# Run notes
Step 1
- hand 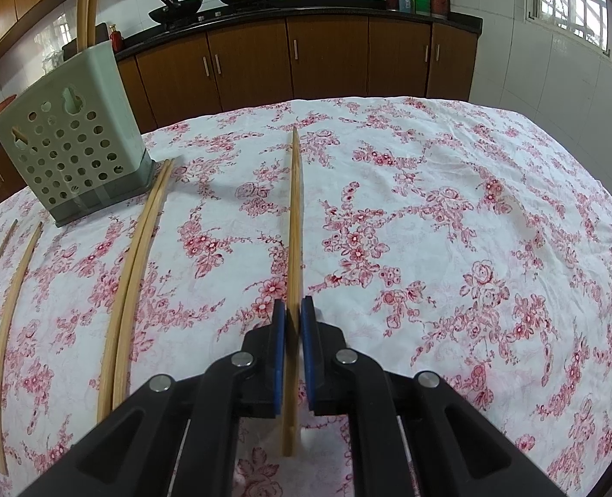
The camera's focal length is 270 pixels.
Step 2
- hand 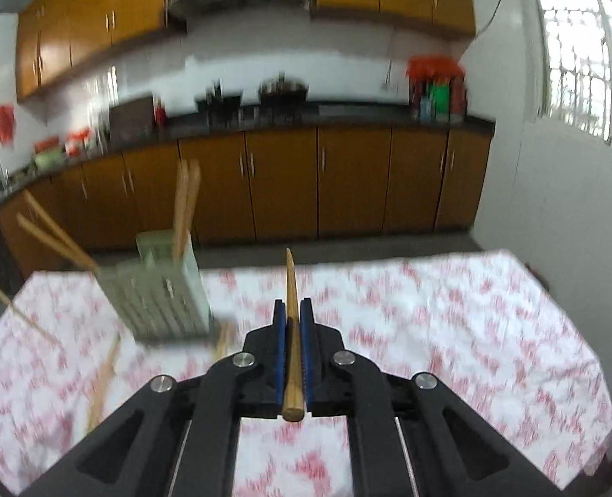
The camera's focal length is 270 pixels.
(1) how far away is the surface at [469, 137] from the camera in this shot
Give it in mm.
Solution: 1332 mm.
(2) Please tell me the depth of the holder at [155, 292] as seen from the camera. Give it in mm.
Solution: 277 mm.
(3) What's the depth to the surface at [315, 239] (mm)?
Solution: 1703 mm.
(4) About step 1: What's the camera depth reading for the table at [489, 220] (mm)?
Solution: 166 mm.
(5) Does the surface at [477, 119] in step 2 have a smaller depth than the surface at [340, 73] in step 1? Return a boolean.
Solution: False
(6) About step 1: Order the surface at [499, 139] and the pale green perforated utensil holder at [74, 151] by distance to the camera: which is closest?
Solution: The pale green perforated utensil holder at [74, 151].
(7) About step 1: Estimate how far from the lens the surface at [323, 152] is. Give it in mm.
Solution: 230 mm.
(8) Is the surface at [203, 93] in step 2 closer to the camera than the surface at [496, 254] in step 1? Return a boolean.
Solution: False
